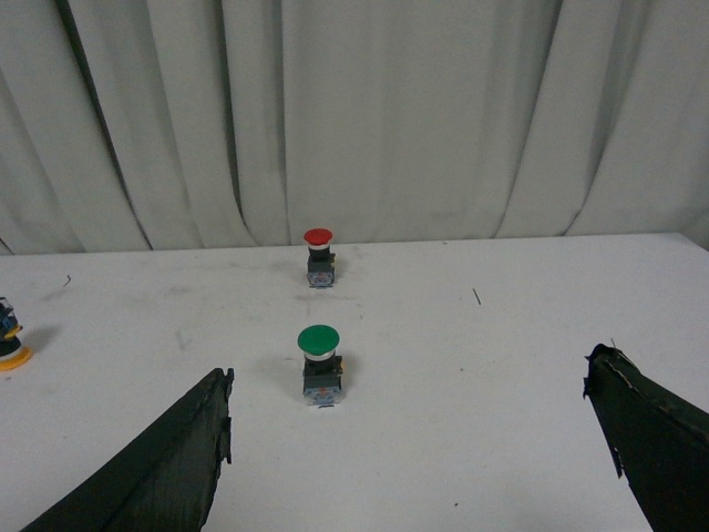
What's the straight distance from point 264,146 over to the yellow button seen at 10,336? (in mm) Close to 374 mm.
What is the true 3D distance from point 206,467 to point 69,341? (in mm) About 543 mm.
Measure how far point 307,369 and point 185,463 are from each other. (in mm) It's about 337 mm.
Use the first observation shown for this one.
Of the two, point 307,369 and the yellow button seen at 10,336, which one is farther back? That's the yellow button seen at 10,336.
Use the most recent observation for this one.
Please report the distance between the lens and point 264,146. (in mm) Looks like 610 mm.
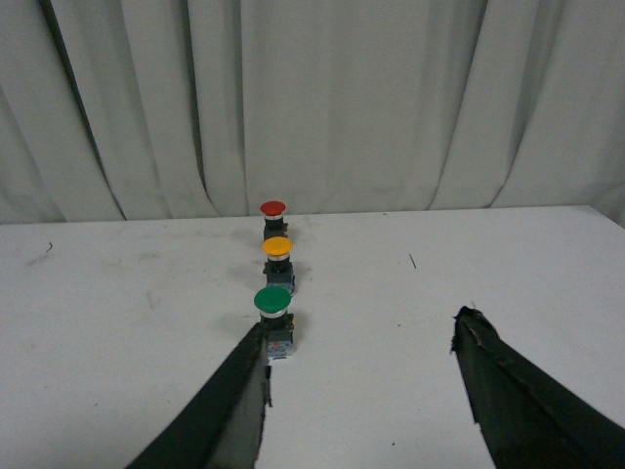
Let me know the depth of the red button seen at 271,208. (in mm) About 583 mm.
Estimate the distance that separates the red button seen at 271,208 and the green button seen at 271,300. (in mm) Close to 214 mm.
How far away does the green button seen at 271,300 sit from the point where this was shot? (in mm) It's roughly 400 mm from the lens.
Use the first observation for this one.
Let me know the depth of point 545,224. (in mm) Roughly 706 mm.
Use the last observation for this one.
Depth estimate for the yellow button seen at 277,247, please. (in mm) 485 mm, roughly.
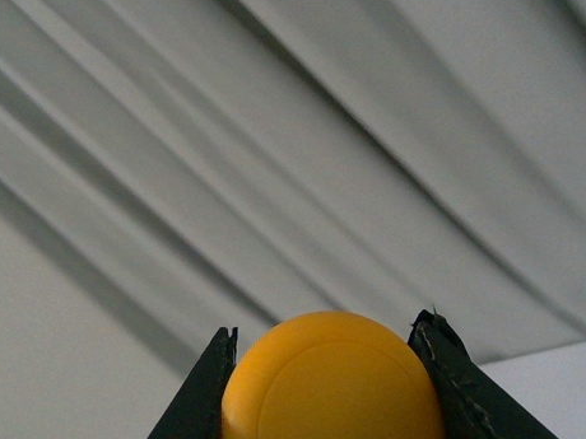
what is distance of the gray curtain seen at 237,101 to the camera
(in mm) Somewhere near 497 mm.
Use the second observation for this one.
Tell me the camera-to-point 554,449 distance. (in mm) Maybe 64 mm.
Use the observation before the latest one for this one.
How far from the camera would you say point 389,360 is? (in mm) 426 mm or so.
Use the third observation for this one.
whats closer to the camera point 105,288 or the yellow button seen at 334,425 The yellow button seen at 334,425, by the look of it.
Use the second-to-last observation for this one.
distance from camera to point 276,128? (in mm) Depth: 609 mm.
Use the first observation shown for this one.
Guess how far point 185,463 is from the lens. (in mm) Approximately 79 mm.
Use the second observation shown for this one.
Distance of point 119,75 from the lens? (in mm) I'd say 562 mm.
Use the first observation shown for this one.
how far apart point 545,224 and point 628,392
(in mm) That's roughly 677 mm.
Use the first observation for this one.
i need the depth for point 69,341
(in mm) Close to 527 mm.
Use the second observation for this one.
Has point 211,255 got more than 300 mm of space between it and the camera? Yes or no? Yes.
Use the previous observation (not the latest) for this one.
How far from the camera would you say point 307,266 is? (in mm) Point 307,266 sits about 583 mm away.
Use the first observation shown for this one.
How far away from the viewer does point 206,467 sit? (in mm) Approximately 87 mm.
